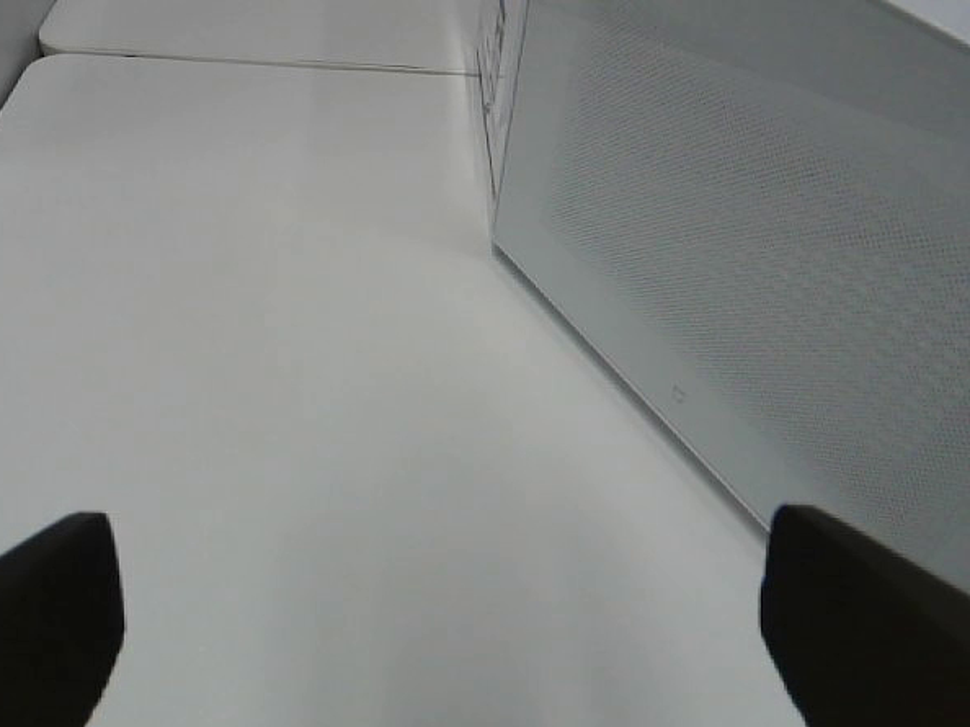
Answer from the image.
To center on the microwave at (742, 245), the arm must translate right.
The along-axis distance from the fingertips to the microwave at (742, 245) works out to 22 centimetres.
